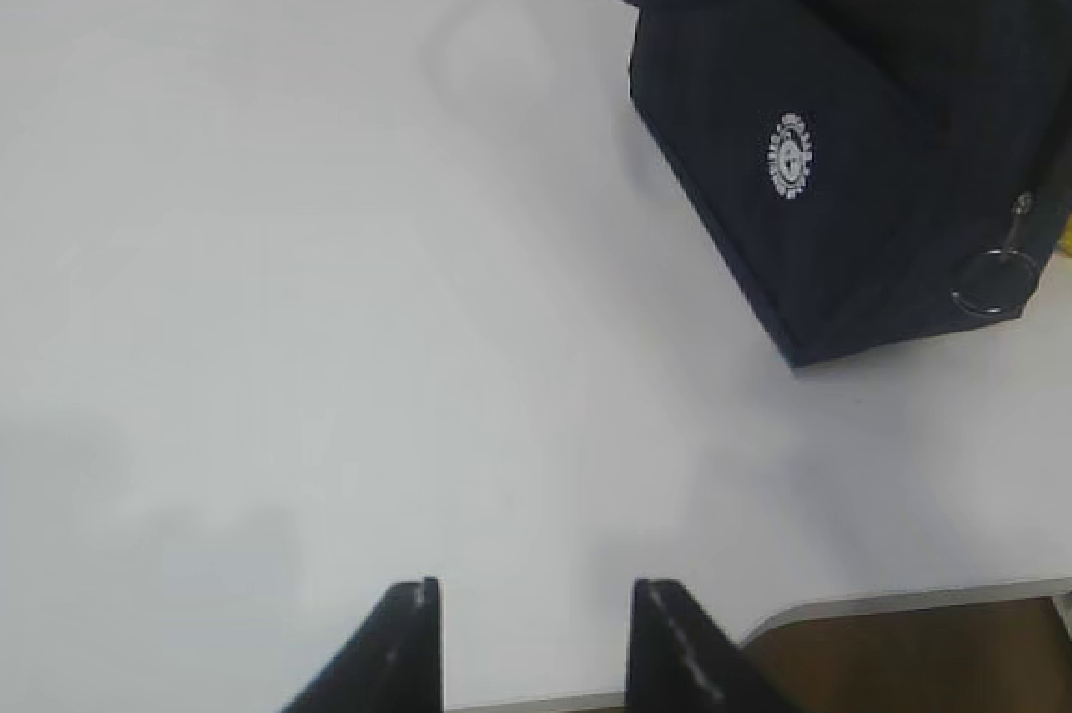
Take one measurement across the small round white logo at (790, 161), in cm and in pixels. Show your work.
Real span ≈ 3.2 cm
Edges: (790, 114), (790, 199)
Span in the image = 199 - 114 = 85 px
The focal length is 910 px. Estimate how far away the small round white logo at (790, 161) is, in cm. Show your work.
Distance from the camera = focal length * real span / span in the image = 910 * 3.2 / 85 = 34.3 cm
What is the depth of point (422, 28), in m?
0.540
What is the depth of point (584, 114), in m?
0.497
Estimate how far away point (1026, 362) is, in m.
0.404
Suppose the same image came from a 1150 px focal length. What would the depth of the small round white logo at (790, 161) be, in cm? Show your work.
Distance from the camera = focal length * real span / span in the image = 1150 * 3.2 / 85 = 43.3 cm
